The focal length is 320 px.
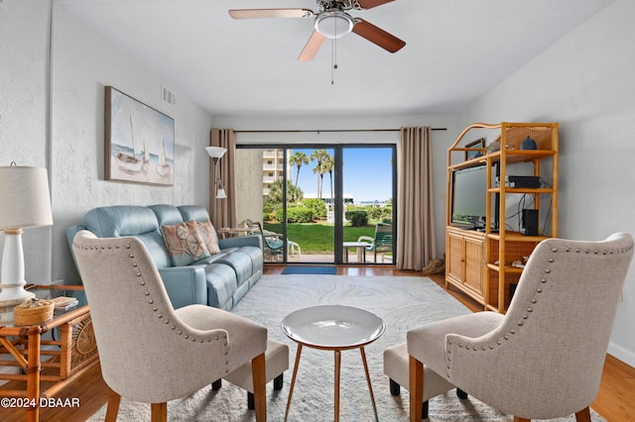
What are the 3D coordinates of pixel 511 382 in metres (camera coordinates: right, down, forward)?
(0.67, 0.60, 1.12)

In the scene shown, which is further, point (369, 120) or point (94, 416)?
point (369, 120)

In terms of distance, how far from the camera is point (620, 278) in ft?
3.54

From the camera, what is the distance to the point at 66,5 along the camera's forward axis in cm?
226

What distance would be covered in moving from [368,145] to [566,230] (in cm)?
304

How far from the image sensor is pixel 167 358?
1.19 meters

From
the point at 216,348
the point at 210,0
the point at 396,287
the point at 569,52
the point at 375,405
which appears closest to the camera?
the point at 216,348

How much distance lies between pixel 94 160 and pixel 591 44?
13.1ft

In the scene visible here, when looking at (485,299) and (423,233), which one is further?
(423,233)

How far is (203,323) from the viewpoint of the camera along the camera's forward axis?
1524 millimetres

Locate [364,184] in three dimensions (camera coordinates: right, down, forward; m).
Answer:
(0.77, -0.43, 5.28)

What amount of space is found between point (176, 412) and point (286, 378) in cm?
61

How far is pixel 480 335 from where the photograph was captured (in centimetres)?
142

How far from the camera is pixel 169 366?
3.93 ft

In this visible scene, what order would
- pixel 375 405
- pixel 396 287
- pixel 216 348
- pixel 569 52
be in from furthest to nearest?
pixel 396 287 > pixel 569 52 > pixel 375 405 > pixel 216 348

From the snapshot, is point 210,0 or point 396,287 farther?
point 396,287

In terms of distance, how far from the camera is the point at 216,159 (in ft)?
16.8

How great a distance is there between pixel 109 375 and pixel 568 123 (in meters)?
3.52

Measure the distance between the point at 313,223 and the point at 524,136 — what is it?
3.21 meters

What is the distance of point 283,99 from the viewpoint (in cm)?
434

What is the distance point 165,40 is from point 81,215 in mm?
1618

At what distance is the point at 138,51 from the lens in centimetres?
298

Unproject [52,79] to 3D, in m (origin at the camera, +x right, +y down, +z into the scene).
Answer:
(-1.79, -0.89, 2.18)
